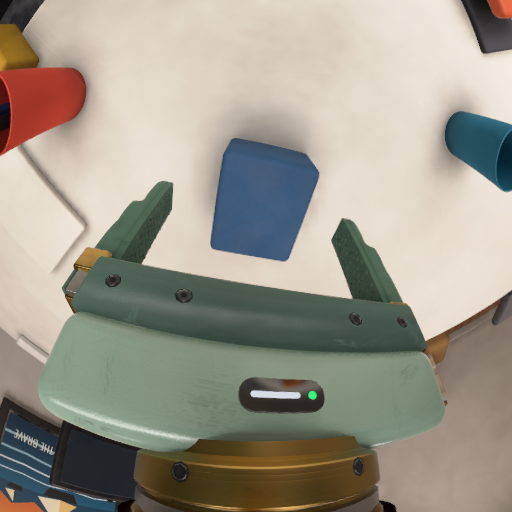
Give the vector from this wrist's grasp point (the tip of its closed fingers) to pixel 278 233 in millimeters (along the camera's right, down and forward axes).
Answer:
(19, 8, 64)

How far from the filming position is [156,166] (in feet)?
0.755

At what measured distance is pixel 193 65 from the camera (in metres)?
0.165

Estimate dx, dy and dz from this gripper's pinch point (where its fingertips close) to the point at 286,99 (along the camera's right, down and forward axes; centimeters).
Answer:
(2.7, -11.8, 3.8)

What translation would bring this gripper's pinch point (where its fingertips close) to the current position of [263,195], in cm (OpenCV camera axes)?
(0.5, -2.1, 4.0)

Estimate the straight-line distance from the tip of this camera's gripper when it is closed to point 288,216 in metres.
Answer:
0.059

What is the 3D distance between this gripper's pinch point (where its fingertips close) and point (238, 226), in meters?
0.062

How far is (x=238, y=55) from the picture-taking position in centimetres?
16.1

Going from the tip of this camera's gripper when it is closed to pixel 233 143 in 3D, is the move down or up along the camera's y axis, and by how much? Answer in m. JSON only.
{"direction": "up", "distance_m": 0.068}

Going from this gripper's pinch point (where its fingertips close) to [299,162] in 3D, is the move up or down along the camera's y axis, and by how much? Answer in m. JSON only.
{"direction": "up", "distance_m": 0.048}

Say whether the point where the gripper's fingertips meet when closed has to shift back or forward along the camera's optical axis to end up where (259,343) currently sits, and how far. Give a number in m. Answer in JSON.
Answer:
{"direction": "back", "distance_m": 0.095}

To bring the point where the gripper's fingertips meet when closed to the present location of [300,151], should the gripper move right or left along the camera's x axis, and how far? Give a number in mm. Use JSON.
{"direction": "right", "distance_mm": 44}

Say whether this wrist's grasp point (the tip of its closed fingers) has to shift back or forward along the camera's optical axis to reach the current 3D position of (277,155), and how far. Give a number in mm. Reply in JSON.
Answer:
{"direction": "forward", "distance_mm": 34}

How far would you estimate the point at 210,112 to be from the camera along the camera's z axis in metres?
0.197

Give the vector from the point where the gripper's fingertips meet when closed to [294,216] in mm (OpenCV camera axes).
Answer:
(32, -6, 53)

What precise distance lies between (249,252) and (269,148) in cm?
9.9

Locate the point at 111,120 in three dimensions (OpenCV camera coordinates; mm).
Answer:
(-154, -144, 192)

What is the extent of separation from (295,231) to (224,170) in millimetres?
83

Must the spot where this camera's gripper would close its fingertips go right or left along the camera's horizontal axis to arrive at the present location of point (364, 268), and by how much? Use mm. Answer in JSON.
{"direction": "right", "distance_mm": 56}

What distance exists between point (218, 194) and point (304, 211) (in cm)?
7.5
